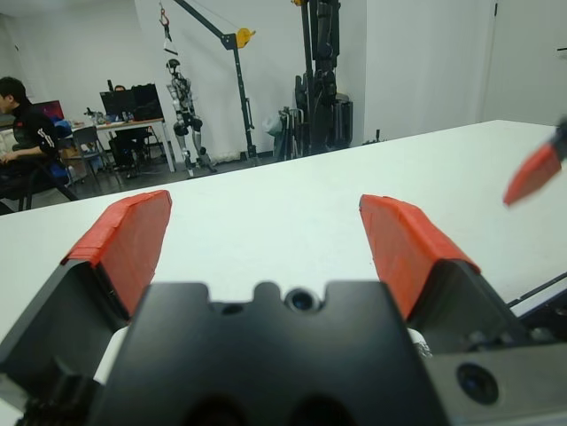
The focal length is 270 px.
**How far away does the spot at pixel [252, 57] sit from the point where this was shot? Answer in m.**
3.090 metres

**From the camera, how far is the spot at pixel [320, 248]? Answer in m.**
0.302 metres

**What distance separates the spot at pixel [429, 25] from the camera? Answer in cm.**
253.4 centimetres

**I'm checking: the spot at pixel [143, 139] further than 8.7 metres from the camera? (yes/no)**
no

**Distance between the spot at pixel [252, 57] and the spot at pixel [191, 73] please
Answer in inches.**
28.4 inches

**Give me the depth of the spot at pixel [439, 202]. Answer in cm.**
37.4 centimetres

